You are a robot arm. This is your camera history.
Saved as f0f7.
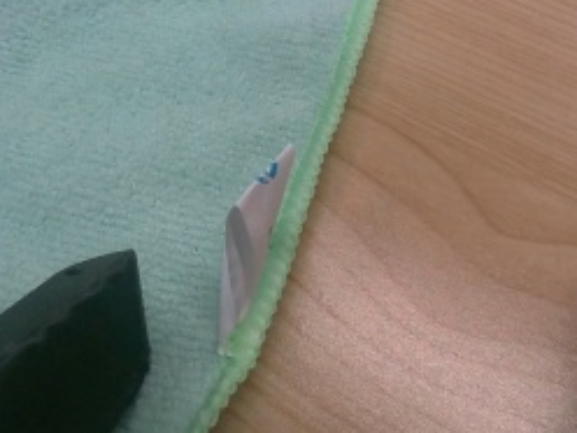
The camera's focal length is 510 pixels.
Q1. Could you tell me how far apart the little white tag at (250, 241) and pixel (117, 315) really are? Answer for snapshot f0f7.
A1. It comes to 1.0 in.

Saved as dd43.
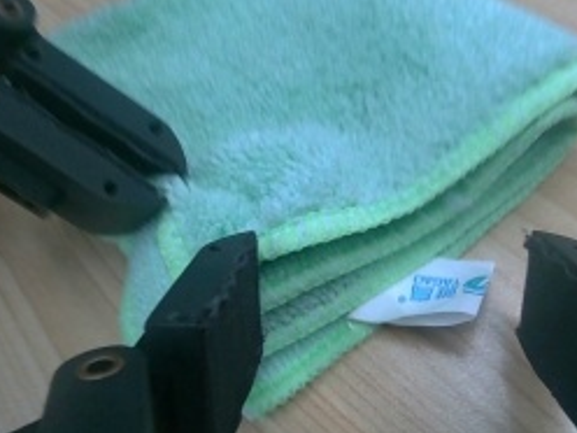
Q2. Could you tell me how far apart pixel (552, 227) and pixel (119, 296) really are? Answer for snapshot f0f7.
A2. About 3.4 in, straight-line.

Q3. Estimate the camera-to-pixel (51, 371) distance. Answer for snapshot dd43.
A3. It's 5.4 in away.

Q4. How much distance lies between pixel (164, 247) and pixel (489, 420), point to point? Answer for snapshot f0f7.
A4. Around 2.7 in, point to point.

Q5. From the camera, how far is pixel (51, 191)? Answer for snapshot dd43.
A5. It's roughly 4.5 in from the lens.

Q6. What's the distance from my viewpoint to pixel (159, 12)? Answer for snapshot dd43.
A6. Looks like 6.7 in.

